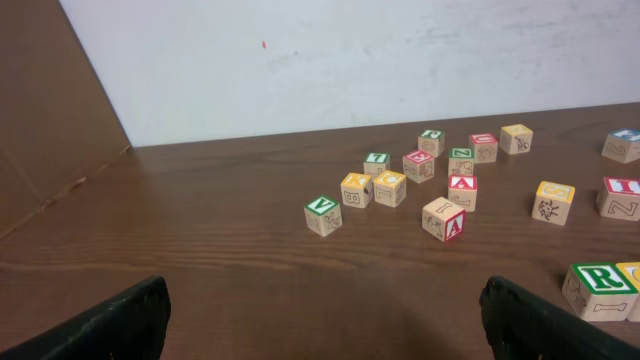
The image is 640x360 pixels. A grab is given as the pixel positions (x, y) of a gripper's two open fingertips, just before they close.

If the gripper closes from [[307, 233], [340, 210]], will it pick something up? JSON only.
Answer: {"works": true}

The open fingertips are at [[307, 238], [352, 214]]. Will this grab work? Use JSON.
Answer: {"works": true}

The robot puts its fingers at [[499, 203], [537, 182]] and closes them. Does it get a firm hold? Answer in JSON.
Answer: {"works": false, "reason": "misses"}

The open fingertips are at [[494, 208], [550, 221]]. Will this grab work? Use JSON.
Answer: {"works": false, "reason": "finger_hits_object"}

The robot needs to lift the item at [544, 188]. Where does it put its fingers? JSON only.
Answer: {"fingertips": [[523, 202], [581, 216]]}

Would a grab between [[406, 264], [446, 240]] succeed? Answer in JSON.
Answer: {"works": false, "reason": "finger_hits_object"}

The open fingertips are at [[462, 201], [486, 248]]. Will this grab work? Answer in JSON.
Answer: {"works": false, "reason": "slips"}

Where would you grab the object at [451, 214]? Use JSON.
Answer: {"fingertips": [[416, 238], [469, 216]]}

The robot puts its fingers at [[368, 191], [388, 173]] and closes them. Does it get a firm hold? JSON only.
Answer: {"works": false, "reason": "slips"}

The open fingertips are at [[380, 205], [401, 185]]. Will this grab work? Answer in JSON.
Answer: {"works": true}

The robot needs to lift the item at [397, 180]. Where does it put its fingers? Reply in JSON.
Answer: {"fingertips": [[386, 213], [412, 183]]}

